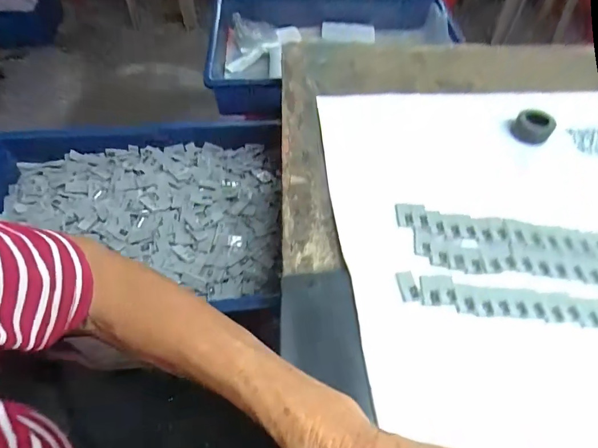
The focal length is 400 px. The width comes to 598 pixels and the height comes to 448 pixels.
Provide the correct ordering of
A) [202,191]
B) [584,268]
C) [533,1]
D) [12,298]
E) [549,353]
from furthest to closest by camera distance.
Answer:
[533,1]
[202,191]
[584,268]
[549,353]
[12,298]

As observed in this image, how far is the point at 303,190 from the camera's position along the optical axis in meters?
0.374

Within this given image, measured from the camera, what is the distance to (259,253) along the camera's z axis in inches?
18.48

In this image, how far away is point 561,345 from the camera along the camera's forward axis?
11.89 inches

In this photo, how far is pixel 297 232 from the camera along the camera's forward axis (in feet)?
1.133

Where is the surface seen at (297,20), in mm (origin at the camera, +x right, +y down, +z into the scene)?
(-4, -420, 828)

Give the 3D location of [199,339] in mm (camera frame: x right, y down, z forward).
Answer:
(-58, 68, 233)

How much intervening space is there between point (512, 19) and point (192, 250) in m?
1.848

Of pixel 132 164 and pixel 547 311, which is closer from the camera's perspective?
pixel 547 311

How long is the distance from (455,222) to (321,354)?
0.166 m

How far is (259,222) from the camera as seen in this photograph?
495mm

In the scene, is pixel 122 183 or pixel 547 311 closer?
pixel 547 311

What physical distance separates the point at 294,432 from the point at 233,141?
0.465m

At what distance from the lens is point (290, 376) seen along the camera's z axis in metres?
0.226

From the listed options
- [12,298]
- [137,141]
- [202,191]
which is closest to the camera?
[12,298]

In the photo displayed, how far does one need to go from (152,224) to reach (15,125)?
0.902 feet

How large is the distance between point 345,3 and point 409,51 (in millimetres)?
373

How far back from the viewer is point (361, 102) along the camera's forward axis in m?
0.462

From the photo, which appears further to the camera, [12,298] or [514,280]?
[514,280]

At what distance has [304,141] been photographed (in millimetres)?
415

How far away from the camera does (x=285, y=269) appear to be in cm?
32.0

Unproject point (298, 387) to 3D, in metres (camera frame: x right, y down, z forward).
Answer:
(0.000, 0.090, 0.219)

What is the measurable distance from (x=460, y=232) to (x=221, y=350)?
0.232 metres
